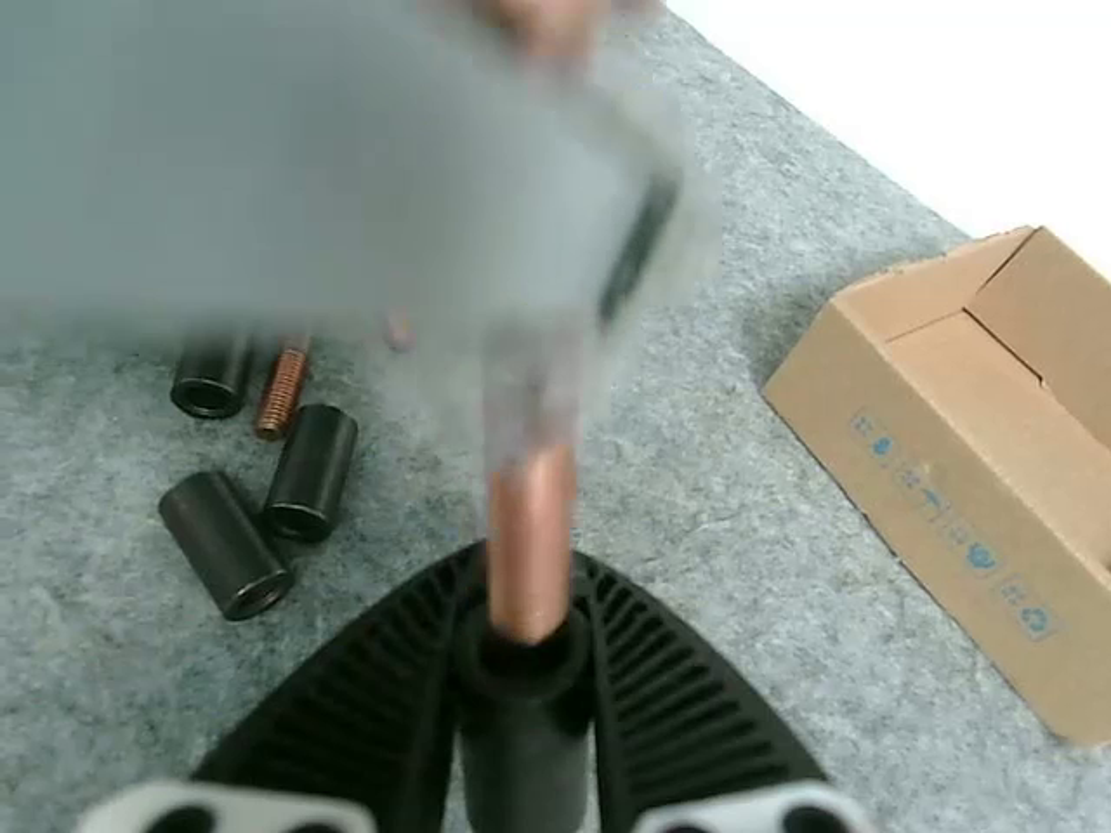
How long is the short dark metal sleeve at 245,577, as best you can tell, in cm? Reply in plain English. I make the short dark metal sleeve at 245,577 about 3.7 centimetres.
